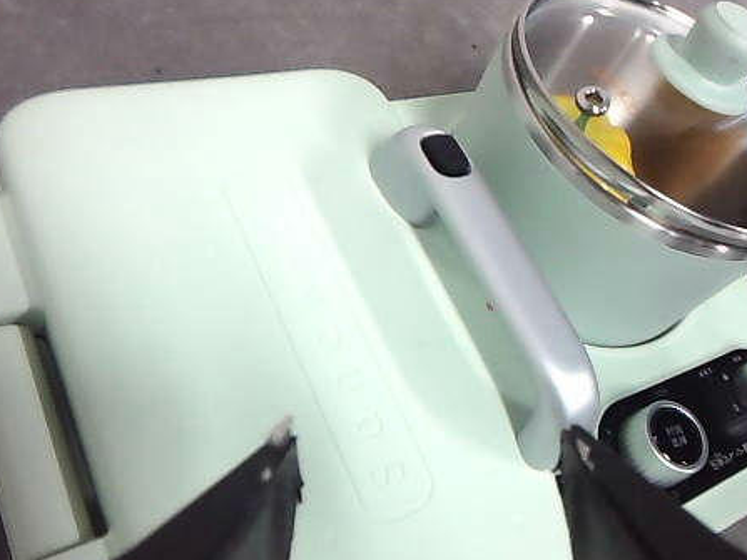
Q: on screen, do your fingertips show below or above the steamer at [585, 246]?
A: The fingertips appear below the steamer at [585, 246] in the image.
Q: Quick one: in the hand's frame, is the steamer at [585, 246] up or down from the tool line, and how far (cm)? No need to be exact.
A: The gripper's vertical error to the steamer at [585, 246], expressed in its own frame, is 3 cm down.
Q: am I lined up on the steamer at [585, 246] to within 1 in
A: no
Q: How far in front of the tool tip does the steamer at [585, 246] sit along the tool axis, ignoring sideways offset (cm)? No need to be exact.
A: The along-axis distance from the fingertips to the steamer at [585, 246] works out to 18 cm.
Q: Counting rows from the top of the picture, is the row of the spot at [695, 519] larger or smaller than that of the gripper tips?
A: The row number is larger for the spot at [695, 519].
